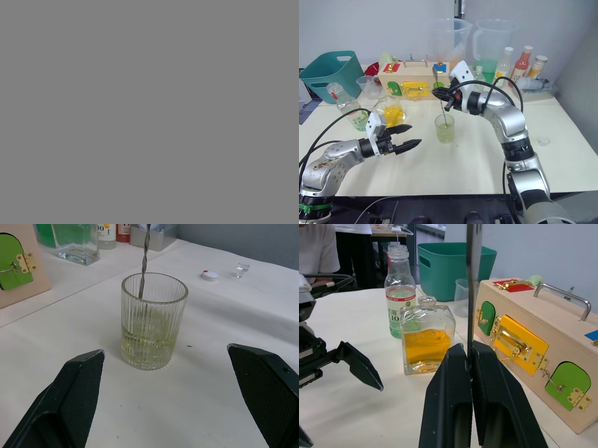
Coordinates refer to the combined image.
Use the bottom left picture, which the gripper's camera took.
the surface at (58, 402) range from camera - 5.8 cm
the cap @ (210, 275) range from camera - 42.8 cm
the surface at (16, 262) range from camera - 26.2 cm
the surface at (24, 324) range from camera - 26.5 cm
the surface at (73, 277) range from camera - 38.2 cm
